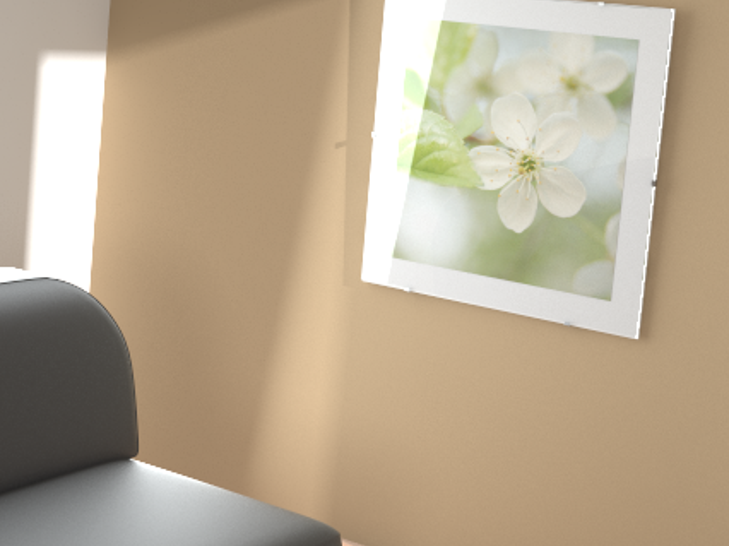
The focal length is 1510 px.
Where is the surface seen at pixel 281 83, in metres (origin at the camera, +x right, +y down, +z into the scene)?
(-0.24, -0.54, 4.28)

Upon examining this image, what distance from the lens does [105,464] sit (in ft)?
10.7

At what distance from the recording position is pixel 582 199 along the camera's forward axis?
379 centimetres

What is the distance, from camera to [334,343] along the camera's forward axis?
427 cm

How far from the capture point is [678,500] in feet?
12.4

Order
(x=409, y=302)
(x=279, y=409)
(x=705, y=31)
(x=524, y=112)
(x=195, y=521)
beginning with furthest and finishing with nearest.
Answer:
(x=279, y=409)
(x=409, y=302)
(x=524, y=112)
(x=705, y=31)
(x=195, y=521)

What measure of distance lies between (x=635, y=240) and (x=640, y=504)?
66cm

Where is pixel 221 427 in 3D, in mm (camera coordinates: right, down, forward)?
(-427, 457, 4523)

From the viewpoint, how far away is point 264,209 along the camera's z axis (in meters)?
4.35

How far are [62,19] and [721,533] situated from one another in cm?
235

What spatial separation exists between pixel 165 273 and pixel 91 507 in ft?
5.41

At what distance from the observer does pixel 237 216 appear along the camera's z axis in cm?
441

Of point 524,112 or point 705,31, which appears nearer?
point 705,31

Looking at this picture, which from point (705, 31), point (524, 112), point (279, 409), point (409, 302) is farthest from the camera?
point (279, 409)

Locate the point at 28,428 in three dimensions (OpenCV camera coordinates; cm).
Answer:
(-69, 32, 311)

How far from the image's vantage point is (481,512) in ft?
13.4

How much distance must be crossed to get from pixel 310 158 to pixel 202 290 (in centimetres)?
56

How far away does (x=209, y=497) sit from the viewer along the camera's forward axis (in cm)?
313

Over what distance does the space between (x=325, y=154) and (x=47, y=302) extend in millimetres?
1171

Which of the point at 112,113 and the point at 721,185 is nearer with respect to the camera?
the point at 721,185

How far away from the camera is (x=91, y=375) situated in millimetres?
3300

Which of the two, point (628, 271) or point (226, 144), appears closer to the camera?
point (628, 271)

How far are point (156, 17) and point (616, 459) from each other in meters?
1.88
